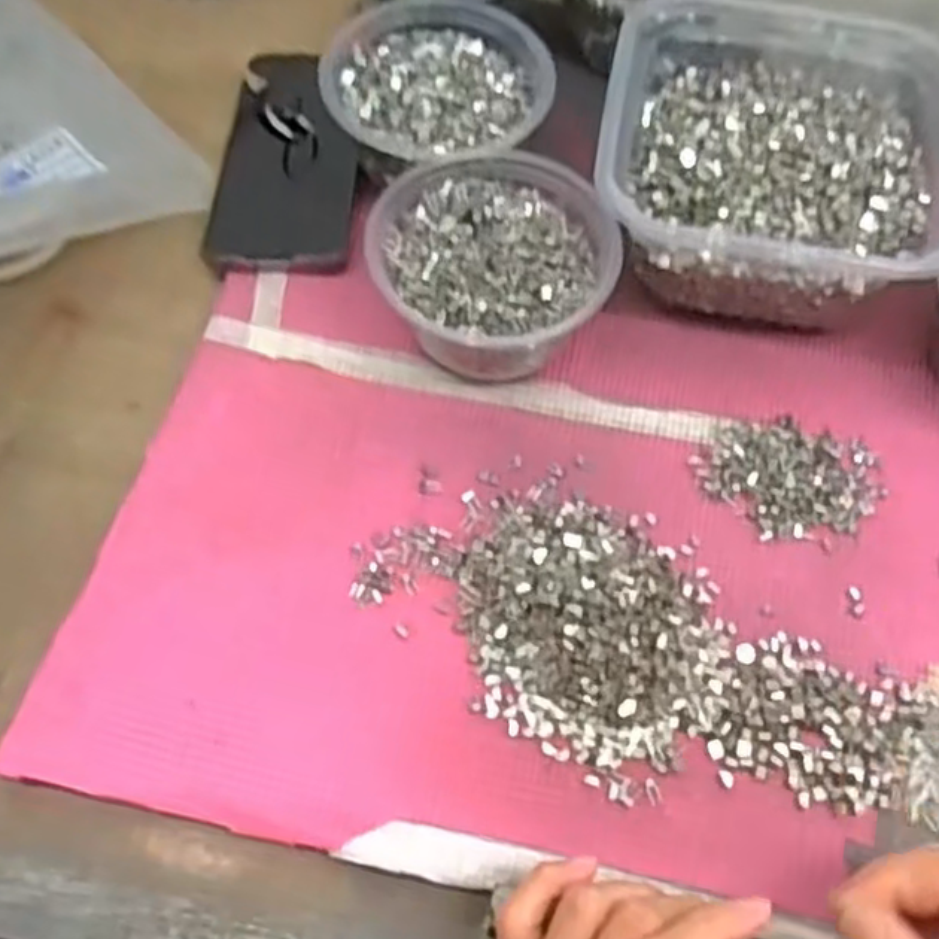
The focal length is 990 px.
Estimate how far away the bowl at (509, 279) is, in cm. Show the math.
Edges: (364, 256), (624, 256)
Actual size ≈ 12.7 cm
Size in the image = 624 − 364 = 260 px
Distance from the camera = focal length × actual size / size in the image = 990 × 12.7 / 260 = 48.4 cm
